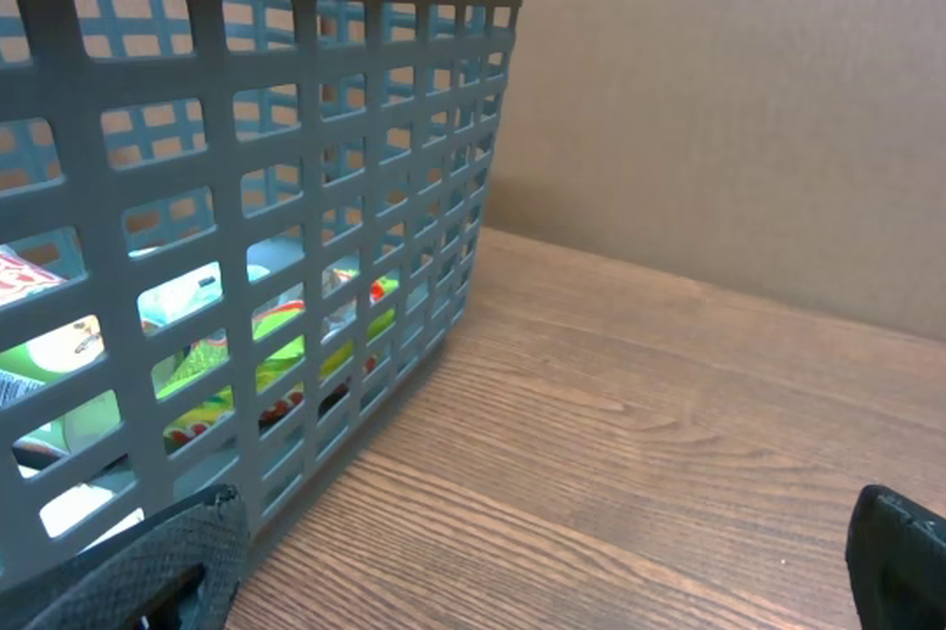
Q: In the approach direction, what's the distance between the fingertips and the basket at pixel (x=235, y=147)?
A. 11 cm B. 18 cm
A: A
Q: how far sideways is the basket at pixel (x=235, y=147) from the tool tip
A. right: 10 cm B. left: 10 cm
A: B
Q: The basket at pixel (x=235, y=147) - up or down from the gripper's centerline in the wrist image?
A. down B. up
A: B
